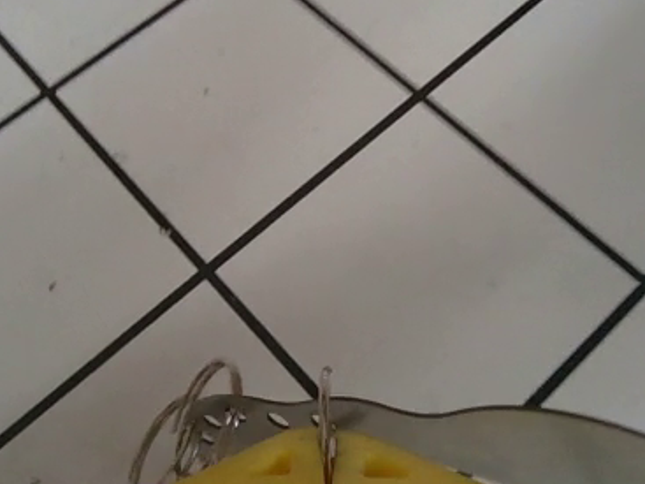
[request] Compute the depth of the point at (217,85) in camera coordinates.
1: 19.6 in
2: 10.2 in
3: 5.3 in
4: 2.8 in
[reply] 2
[request] Distance of the point at (166,81) relative to the point at (596,139)?
1: 6.2 in
2: 11.9 in
3: 43.8 in
4: 22.9 in
[reply] 1
[request] So how far away from us is the point at (322,13) in this picture?
1: 38.1 in
2: 20.1 in
3: 10.6 in
[reply] 3
[request] More than 3.9 in between the camera and the point at (51,409)?
1: No
2: Yes
[reply] 2
[request] Estimate how far from the lens the point at (166,81) is.
1: 10.3 in
2: 6.5 in
[reply] 1
[request] Would you say the point at (301,74) sits under 6 in away from the camera?
1: No
2: Yes
[reply] 1
[request] The point at (596,139) — depth?
1: 30.2 in
2: 20.5 in
3: 9.5 in
4: 14.0 in
[reply] 3
